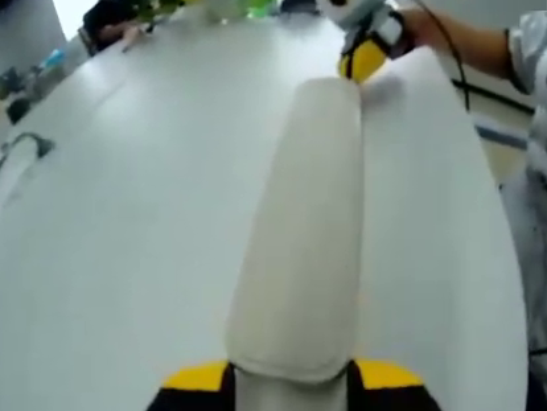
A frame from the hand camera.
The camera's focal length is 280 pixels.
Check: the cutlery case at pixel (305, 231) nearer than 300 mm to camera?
yes

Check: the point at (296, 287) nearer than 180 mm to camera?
yes

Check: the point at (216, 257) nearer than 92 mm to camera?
no

